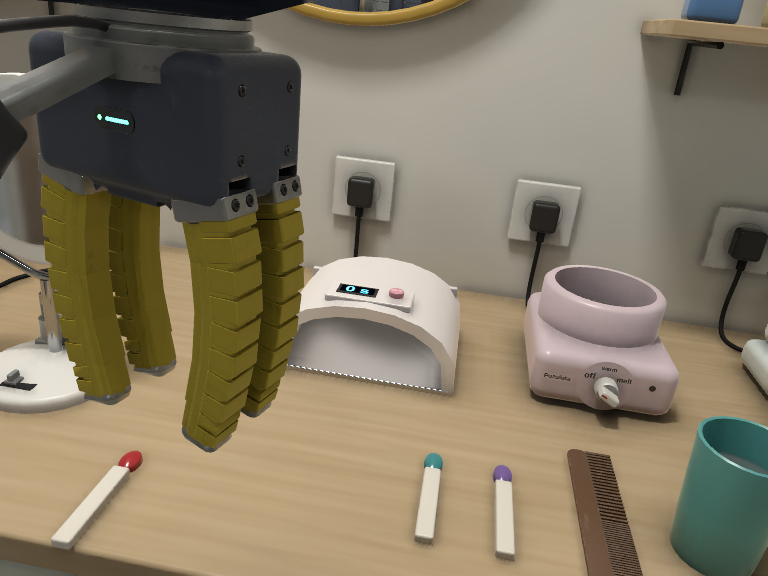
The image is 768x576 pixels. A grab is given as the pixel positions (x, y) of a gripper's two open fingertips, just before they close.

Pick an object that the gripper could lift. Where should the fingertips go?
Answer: [[407, 493], [451, 501]]

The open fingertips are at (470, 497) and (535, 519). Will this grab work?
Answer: Yes

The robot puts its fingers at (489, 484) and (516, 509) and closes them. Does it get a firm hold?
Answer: No

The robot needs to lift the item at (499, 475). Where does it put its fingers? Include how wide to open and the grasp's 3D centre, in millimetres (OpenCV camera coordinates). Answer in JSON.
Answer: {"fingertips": [[480, 506], [525, 514]], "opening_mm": 36, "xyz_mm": [95, 178, 502]}

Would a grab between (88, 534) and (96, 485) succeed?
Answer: No

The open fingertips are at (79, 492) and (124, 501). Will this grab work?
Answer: Yes

